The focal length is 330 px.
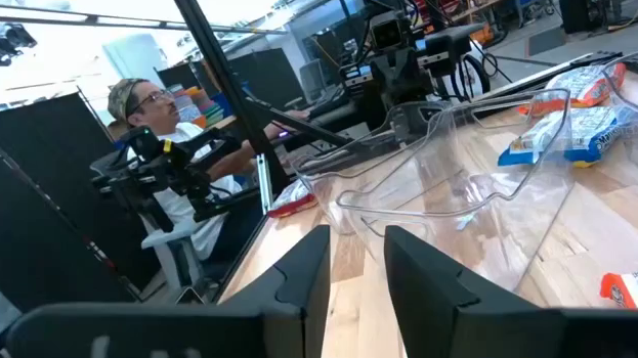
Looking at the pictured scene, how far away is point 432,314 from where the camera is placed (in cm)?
6.6

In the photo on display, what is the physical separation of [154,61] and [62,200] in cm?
317.6

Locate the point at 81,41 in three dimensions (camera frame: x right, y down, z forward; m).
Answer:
(-2.893, -1.678, 4.010)

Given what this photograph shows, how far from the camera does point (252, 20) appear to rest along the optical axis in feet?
14.98

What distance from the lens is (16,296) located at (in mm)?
1794

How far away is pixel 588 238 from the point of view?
299 millimetres

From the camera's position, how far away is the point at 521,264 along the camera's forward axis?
0.31 meters

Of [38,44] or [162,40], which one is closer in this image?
[38,44]

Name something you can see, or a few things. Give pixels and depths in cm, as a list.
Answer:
- table (338, 278): 41.4 cm

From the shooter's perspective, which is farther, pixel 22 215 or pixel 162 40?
pixel 162 40

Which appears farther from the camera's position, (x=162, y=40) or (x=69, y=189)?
(x=162, y=40)

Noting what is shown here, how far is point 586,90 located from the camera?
54.8 cm

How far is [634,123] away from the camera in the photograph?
1.346 ft

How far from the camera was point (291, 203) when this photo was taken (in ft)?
2.25

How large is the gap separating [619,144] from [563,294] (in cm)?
26.3

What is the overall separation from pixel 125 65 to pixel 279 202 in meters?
4.64

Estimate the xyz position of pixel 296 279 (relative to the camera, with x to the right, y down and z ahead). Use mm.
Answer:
(-5, 21, 68)

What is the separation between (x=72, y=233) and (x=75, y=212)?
139 millimetres
